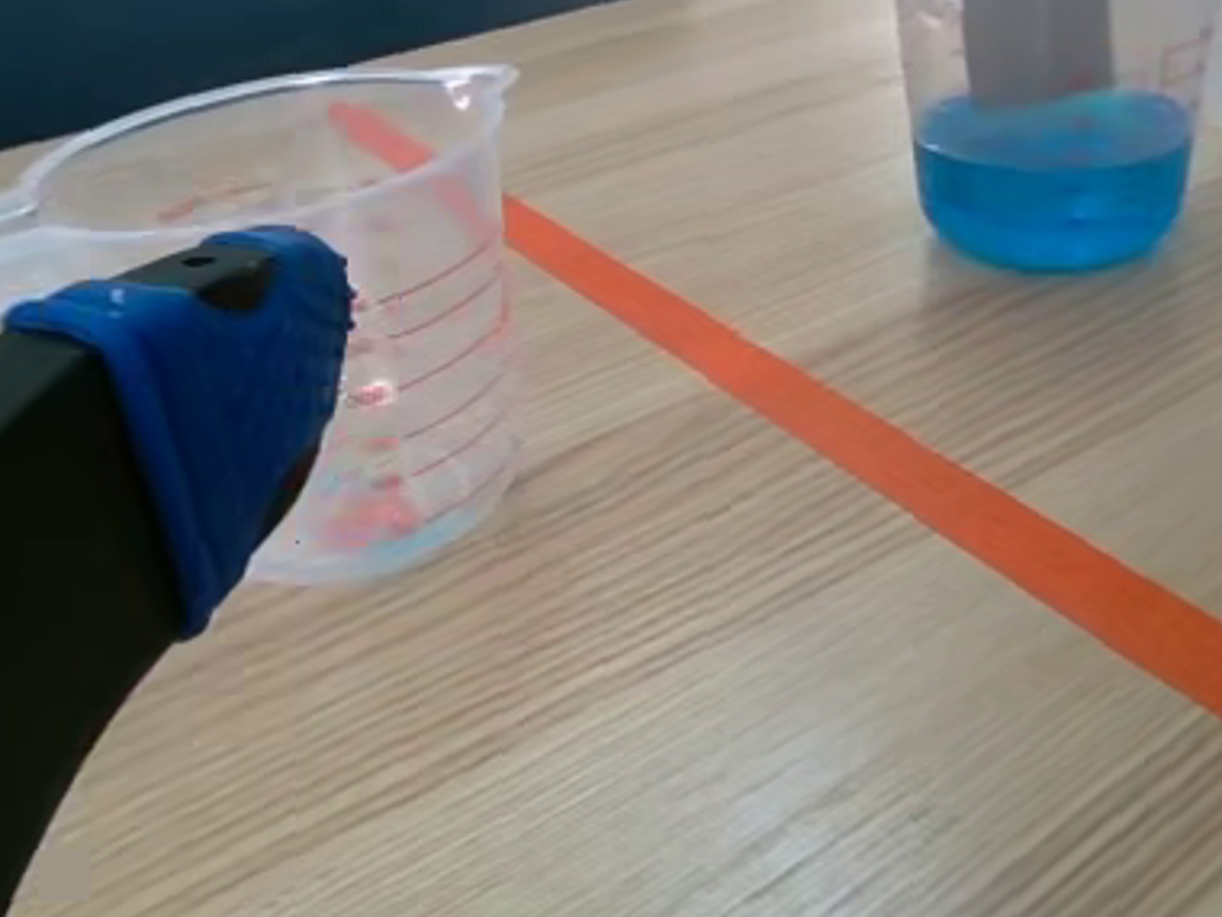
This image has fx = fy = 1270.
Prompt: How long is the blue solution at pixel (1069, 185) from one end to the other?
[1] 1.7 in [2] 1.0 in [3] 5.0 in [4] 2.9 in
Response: [4] 2.9 in

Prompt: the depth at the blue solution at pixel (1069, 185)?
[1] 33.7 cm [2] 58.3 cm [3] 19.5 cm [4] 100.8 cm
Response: [1] 33.7 cm

